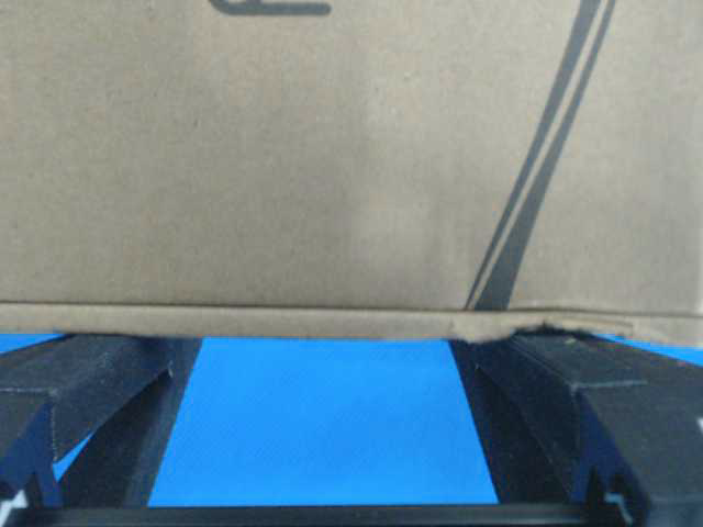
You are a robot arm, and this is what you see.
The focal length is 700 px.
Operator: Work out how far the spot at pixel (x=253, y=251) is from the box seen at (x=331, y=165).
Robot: 0.019 metres.
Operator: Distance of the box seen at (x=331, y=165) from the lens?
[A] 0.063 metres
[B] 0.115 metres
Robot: [B]
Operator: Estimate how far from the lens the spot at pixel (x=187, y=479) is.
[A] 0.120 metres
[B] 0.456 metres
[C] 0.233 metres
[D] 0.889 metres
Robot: [C]
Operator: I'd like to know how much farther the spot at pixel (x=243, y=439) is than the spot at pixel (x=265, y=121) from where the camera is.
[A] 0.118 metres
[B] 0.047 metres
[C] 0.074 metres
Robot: [A]
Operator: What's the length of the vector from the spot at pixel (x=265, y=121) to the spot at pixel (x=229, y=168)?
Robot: 0.010 metres.
